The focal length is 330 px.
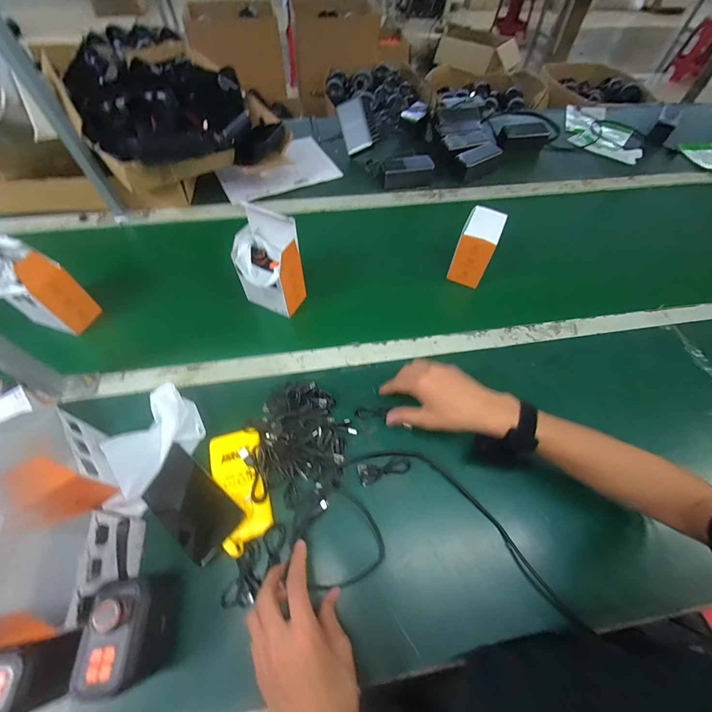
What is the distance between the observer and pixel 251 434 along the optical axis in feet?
1.576

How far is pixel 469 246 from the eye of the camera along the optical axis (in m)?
0.609

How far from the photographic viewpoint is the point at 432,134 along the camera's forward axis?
37.42 inches

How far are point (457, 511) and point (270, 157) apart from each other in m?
0.832

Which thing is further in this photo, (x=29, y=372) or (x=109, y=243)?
(x=109, y=243)

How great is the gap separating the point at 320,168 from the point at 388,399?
71.3 cm

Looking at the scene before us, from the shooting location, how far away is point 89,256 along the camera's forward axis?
0.752 metres

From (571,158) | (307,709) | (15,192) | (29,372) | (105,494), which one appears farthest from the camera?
(571,158)

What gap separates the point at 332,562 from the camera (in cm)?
41.4

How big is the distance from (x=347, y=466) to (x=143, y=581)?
0.254 meters

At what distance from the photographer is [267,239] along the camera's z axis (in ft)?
1.856

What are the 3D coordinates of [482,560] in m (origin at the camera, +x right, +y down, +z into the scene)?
(0.163, 0.263, 0.424)

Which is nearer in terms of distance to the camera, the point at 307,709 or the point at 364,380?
the point at 307,709

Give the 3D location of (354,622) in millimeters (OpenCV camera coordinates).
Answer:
(-2, 309, 384)

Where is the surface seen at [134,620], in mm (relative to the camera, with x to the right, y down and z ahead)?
(-205, 244, 306)

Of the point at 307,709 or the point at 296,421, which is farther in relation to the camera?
the point at 296,421

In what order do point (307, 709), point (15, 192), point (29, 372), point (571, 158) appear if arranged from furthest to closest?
point (571, 158), point (15, 192), point (29, 372), point (307, 709)

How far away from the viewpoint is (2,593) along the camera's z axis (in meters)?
0.284

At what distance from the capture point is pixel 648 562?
424 millimetres

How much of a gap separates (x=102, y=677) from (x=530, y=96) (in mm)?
2716

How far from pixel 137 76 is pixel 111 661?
0.997 m

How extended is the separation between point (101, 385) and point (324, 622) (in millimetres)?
478

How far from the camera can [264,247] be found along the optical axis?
1.859 ft
